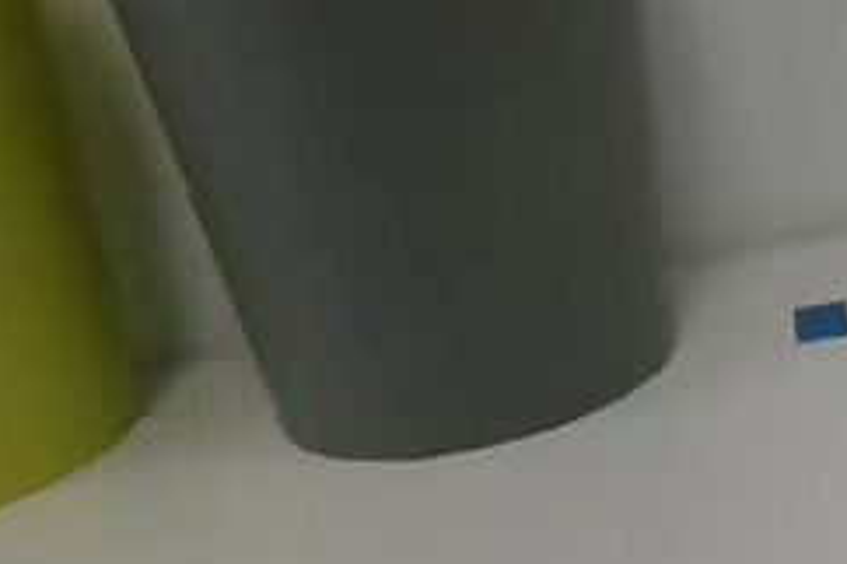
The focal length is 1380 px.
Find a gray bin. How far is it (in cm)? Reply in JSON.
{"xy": [393, 47], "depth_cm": 42.2}
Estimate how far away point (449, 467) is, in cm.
47.2
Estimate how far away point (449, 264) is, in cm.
45.1
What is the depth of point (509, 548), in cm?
40.4
